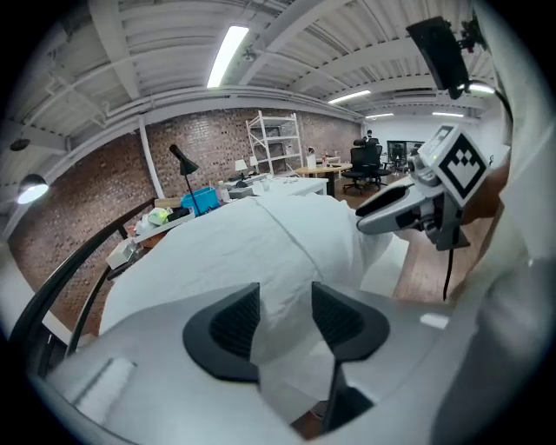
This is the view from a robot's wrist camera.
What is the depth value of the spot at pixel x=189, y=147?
2.09 m
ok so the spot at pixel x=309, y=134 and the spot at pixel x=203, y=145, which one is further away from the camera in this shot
the spot at pixel x=309, y=134
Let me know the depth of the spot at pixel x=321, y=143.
4.15 m
